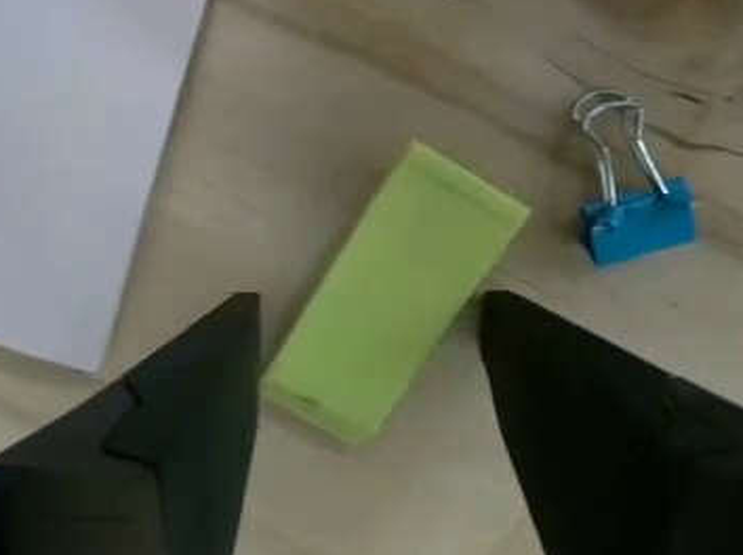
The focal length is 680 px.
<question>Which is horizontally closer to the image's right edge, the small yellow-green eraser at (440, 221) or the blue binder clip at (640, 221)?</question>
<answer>The blue binder clip</answer>
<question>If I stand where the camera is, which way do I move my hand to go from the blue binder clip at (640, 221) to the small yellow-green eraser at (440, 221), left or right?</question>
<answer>Left</answer>
